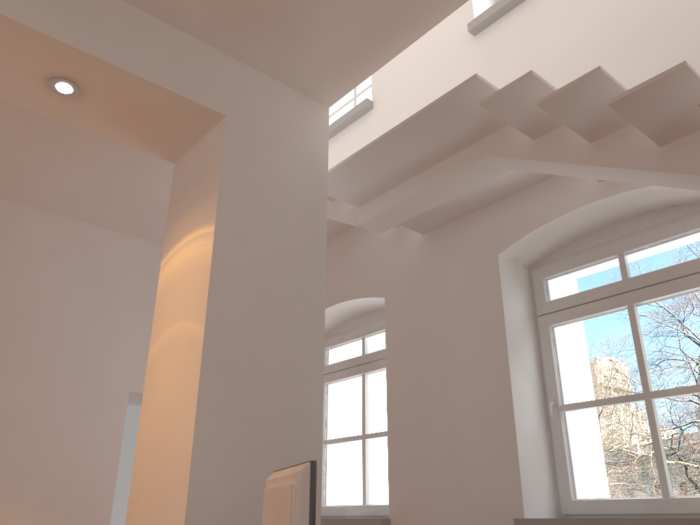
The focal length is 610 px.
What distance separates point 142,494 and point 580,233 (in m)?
3.00

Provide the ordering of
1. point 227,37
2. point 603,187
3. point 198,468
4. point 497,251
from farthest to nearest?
1. point 497,251
2. point 603,187
3. point 227,37
4. point 198,468

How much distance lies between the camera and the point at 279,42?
331 centimetres

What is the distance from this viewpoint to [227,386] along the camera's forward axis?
2783 millimetres

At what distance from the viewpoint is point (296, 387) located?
9.95ft

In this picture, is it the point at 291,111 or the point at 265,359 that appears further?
the point at 291,111

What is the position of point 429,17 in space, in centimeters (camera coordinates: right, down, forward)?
(41, -127, 315)

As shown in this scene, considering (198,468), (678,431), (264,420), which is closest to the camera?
(198,468)

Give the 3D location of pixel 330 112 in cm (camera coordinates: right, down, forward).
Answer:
(-23, -180, 725)

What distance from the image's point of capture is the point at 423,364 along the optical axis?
4319mm

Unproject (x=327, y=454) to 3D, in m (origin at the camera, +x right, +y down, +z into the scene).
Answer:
(-0.21, 1.73, 5.46)

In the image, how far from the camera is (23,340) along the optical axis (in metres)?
4.72

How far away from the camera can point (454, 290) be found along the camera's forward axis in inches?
168

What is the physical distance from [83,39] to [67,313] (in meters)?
2.82

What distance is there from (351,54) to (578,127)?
1.32 m

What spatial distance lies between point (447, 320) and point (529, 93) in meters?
1.85

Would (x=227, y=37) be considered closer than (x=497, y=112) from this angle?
No

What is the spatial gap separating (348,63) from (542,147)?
119 cm

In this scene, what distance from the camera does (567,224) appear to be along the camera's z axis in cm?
384

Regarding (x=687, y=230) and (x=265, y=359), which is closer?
(x=265, y=359)

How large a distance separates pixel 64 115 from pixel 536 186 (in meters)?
2.85

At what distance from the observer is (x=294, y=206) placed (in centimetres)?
339

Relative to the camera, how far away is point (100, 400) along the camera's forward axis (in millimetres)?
4960
